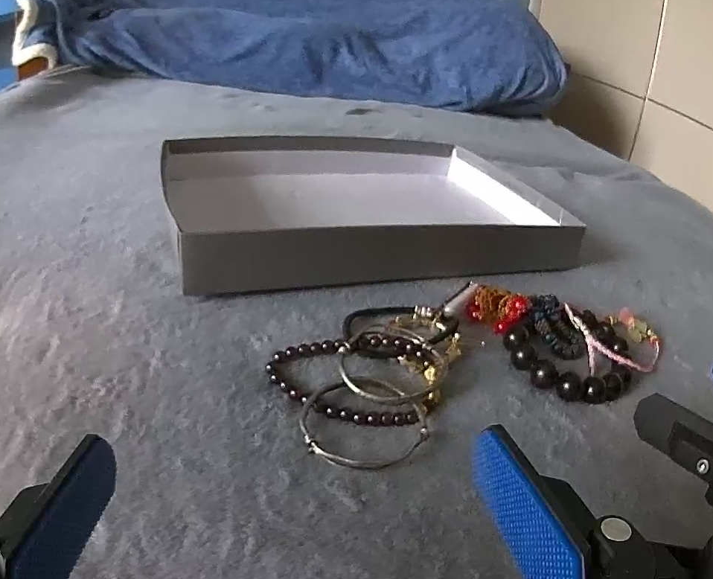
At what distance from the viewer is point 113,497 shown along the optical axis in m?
0.12

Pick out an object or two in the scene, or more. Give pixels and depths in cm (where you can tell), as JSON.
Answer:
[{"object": "small dark bead bracelet", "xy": [296, 355]}, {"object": "shallow grey box", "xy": [371, 262], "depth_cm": 25.4}, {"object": "large black bead bracelet", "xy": [571, 377]}]

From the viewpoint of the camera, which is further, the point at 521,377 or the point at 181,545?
the point at 521,377

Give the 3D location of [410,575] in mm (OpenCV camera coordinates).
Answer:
(19, 86, 120)

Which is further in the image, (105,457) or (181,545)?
(181,545)

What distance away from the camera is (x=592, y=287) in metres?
0.32

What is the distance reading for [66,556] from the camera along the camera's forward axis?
0.216ft

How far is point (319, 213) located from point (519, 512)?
28.4cm

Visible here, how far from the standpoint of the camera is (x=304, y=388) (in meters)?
0.19

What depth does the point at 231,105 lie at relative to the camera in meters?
0.67

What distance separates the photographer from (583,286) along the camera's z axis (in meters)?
0.32

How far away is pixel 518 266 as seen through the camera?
309mm

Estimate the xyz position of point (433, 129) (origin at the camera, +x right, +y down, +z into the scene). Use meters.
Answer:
(0.134, -0.268, 0.735)

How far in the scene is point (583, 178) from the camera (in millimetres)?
647

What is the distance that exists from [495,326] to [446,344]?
0.04 meters

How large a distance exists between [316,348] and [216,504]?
0.09m

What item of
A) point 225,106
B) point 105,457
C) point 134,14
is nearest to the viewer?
point 105,457

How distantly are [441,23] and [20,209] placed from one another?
1110mm
